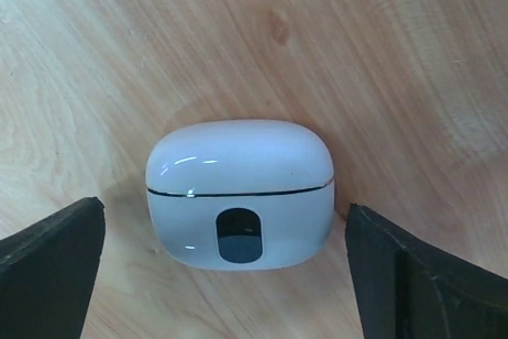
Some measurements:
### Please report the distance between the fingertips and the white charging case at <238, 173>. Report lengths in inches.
1.2 in

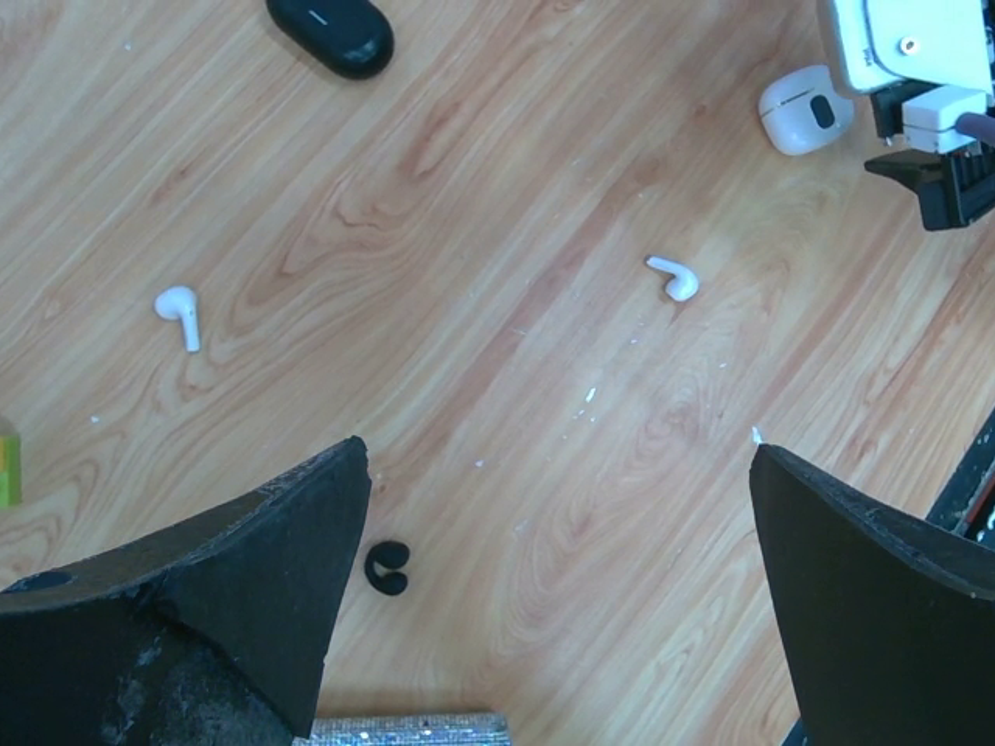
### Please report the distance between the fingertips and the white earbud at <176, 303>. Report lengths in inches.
10.0 in

